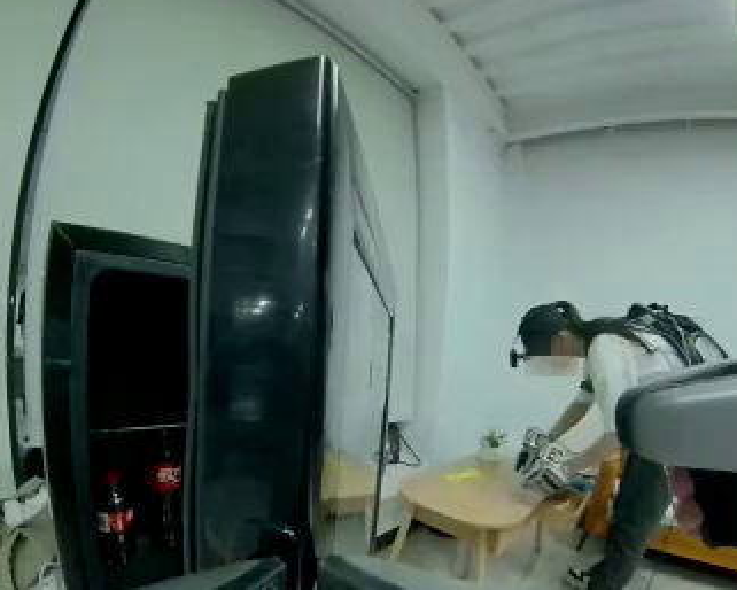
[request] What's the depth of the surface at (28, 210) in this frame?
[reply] 68.2 cm.
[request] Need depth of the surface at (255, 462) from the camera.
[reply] 9.3 cm.
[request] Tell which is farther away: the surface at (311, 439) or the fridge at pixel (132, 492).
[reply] The fridge at pixel (132, 492).
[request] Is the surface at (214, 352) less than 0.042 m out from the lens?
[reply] No.
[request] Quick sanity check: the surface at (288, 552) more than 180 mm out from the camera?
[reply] No.
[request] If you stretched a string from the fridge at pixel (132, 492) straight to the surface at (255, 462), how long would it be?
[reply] 50.5 cm.
